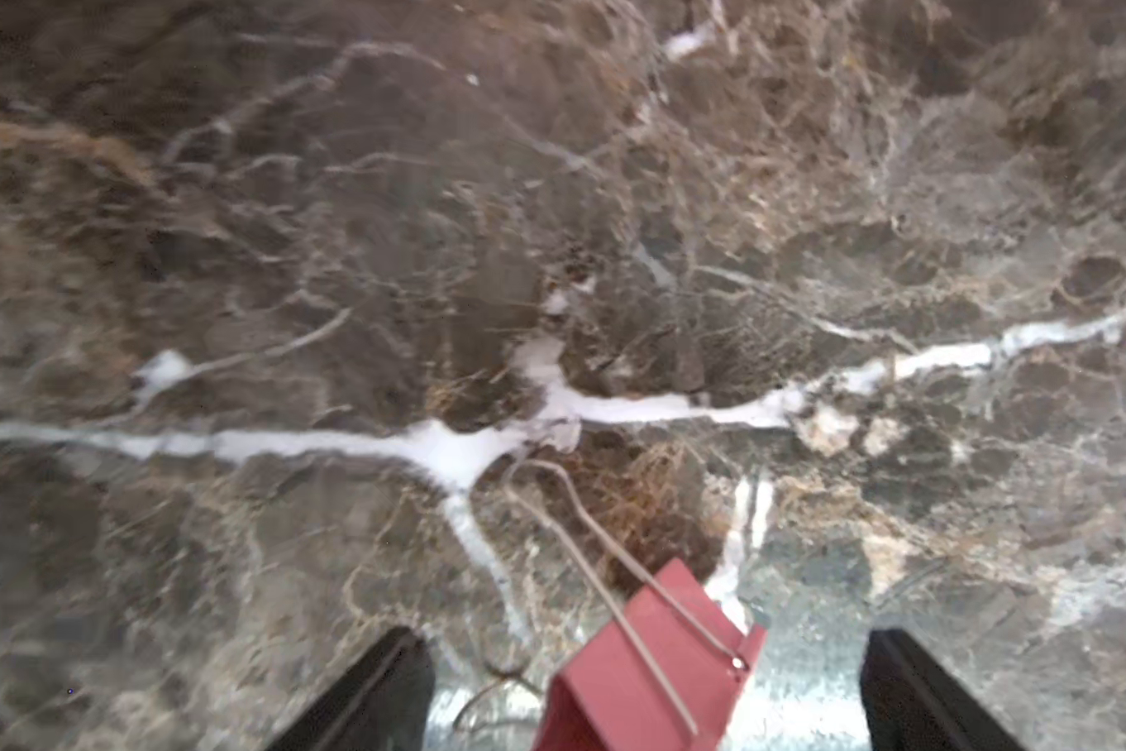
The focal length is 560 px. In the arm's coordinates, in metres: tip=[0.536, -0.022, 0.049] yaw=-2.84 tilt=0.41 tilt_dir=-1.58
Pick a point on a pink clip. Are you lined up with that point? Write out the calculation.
Pink clip: pixel (635, 714)
Spot straight below the gripper: (644, 647)
Error right in the picture ≈ -0.002 m
Error up in the picture ≈ -0.007 m
Picture right, in the arm's axes = (cos(yaw), sin(yaw)) = (cos(-2.84), sin(-2.84)) = (-0.955, -0.297)
Picture up, in the arm's axes = (-sin(yaw), cos(yaw)) = (0.297, -0.955)
Move = error right × picture right + error up × picture up = -0.002 × (-0.955, -0.297) + (-0.007) × (0.297, -0.955) = (0.000, 0.007) m
Goal = tip + move = (0.536, -0.022) + (0.000, 0.007) = (0.536, -0.015) m
Distance to move = √(0.000² + 0.007²) = 0.007 m
Lined up (within 0.02 m)? 0.007 < 0.02, so yes
